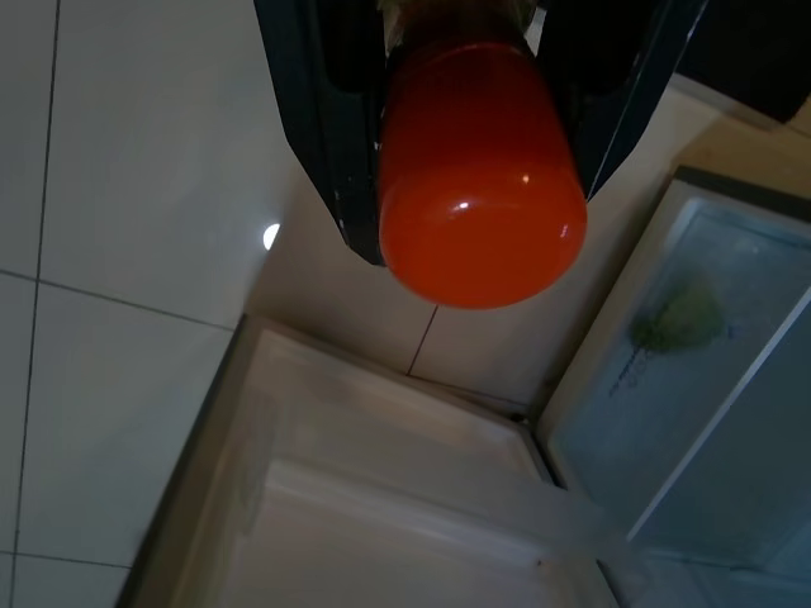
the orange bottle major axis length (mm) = 36
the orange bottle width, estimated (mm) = 25
